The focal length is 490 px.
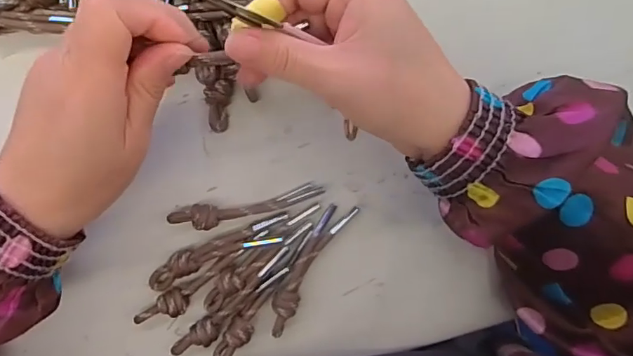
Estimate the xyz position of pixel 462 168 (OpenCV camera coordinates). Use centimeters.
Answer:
(6.9, -0.4, 23.0)

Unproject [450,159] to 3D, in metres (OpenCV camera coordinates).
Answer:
(0.063, -0.009, 0.228)

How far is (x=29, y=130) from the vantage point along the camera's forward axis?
20.7 centimetres

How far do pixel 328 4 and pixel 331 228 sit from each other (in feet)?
0.441

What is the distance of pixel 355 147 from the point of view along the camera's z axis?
31.3cm

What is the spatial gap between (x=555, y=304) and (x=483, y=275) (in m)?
0.042

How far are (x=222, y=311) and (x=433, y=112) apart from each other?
0.563ft

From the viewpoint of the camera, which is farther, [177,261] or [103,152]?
[177,261]

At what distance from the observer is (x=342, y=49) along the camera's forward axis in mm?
218

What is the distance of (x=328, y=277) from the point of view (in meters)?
0.311

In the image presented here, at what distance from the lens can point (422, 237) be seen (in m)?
0.310

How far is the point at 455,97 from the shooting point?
22.2 centimetres

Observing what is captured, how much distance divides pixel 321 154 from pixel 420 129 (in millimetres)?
98

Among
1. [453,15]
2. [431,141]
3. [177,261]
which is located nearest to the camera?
[431,141]

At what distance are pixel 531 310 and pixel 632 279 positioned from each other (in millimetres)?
57

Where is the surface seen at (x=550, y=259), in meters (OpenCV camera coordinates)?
(0.125, 0.044, 0.259)

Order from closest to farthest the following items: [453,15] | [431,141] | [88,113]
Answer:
[88,113]
[431,141]
[453,15]

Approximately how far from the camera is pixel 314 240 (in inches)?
11.83

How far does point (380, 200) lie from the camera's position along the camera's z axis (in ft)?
1.032

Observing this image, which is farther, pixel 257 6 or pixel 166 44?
pixel 257 6

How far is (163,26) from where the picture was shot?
0.209 m

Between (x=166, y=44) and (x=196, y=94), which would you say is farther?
(x=196, y=94)

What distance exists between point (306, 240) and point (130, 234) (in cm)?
10.8
